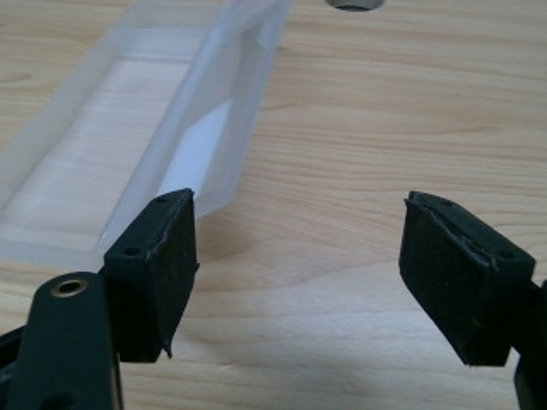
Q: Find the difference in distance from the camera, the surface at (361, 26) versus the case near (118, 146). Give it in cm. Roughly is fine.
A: 7
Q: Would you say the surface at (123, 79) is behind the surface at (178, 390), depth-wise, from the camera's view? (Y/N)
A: Y
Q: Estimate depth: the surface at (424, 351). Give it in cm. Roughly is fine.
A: 14
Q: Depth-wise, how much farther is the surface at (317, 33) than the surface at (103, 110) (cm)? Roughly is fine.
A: 5
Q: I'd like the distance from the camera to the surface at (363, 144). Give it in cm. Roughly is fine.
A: 20
